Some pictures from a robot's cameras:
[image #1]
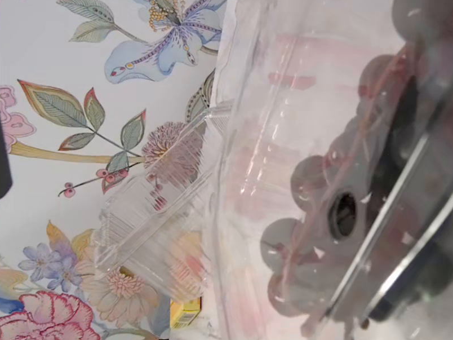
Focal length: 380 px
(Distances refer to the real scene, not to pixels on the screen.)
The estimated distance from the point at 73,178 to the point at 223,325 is 12.9 in.
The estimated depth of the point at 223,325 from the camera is 13.8 in.
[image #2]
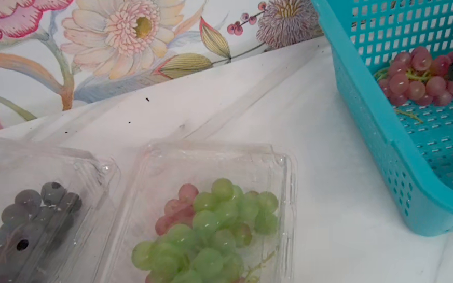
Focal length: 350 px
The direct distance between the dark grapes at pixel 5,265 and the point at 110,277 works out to 2.9 in.
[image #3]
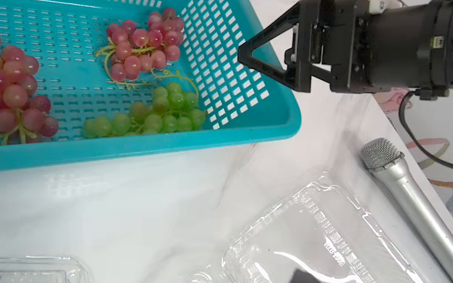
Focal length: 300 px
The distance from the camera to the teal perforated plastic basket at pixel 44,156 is 6.0 in.
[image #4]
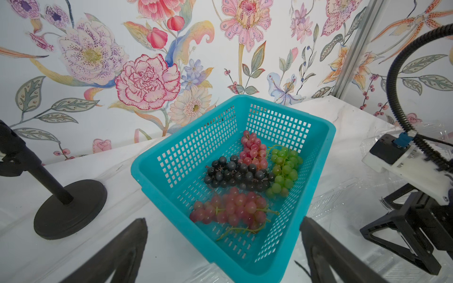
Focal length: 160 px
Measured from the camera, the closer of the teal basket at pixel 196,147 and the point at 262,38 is the teal basket at pixel 196,147.
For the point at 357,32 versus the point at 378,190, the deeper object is the point at 357,32.
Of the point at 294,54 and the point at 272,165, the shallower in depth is the point at 272,165.
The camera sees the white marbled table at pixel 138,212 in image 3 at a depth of 11.2 in.
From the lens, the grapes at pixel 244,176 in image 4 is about 13.2 in away.
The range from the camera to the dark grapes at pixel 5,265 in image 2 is 10.2 in.
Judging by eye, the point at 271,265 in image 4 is 6.3 in from the camera.
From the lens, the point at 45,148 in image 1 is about 22.5 in away.
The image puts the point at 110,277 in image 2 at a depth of 11.5 in.
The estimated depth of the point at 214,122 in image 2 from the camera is 15.2 in.
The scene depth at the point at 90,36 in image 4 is 12.4 in.
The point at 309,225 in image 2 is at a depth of 11.6 in.
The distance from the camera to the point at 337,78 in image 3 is 9.3 in.
